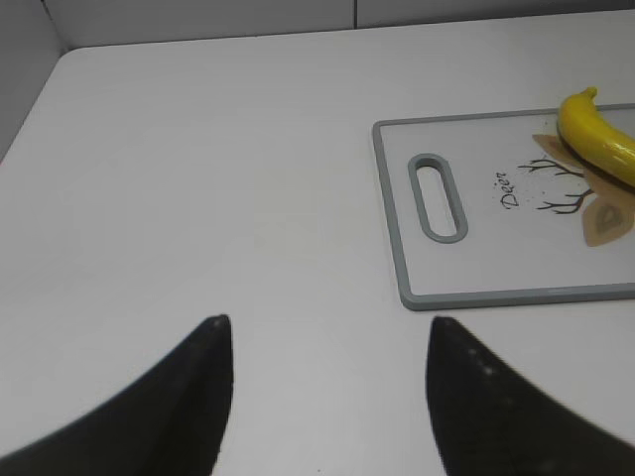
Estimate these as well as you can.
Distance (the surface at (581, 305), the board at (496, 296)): 7 cm
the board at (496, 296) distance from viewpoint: 38 cm
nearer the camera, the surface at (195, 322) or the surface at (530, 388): The surface at (530, 388)
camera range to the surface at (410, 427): 32 cm
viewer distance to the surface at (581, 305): 38 cm
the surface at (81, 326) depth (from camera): 39 cm
